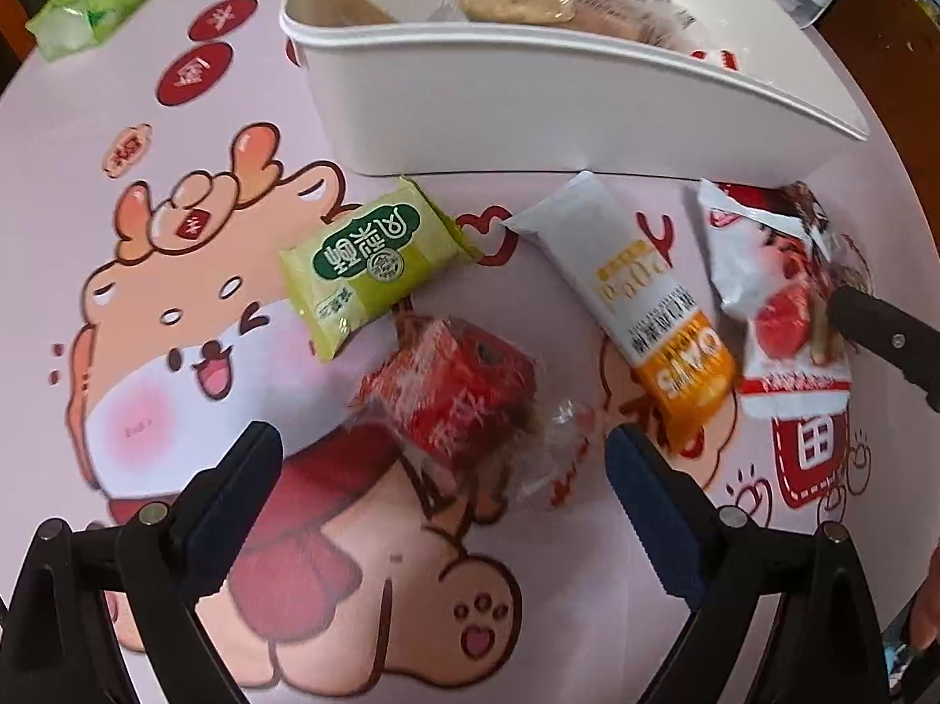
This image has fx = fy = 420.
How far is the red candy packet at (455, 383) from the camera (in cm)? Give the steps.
Actual size: about 4.5 cm
Opposite edges: (416, 449), (487, 331)
Size in pixels = sqrt((487 - 416)^2 + (449 - 331)^2) = 138 px
Distance = focal length * actual size / size in pixels = 420 * 4.5 / 138 = 13.7 cm
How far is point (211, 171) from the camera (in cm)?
18.1
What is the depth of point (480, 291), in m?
0.171
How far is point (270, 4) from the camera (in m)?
0.228
